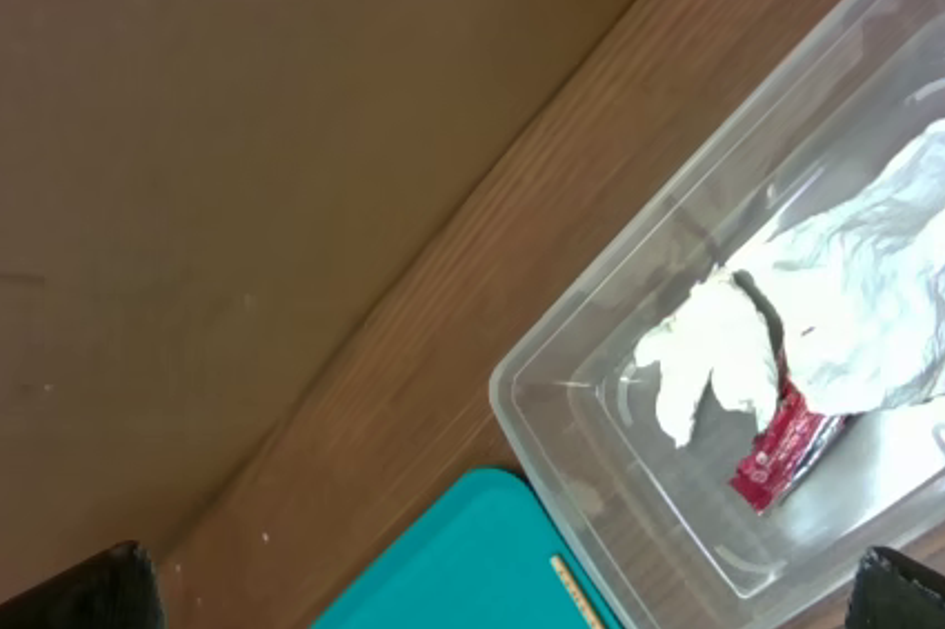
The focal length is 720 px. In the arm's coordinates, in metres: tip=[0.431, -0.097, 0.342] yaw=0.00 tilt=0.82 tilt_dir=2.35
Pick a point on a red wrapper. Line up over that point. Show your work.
Red wrapper: at (801, 432)
Where the gripper would land: (903, 454)
Offset right in the picture: about -0.043 m
Offset up in the picture: about 0.011 m
Picture right, in the arm's axes = (cos(yaw), sin(yaw)) = (cos(0.00), sin(0.00)) = (1.000, 0.000)
Picture up, in the arm's axes = (-sin(yaw), cos(yaw)) = (0.000, 1.000)
Move = offset right * picture right + offset up * picture up = -0.043 * (1.000, 0.000) + 0.011 * (0.000, 1.000) = (-0.043, 0.011) m
Goal = tip + move = (0.431, -0.097) + (-0.043, 0.011) = (0.388, -0.086) m
Length of the move = sqrt((-0.043)^2 + 0.011^2) = 0.044 m
Lined up before the move (within 0.02 m)? 0.044 >= 0.02, so no
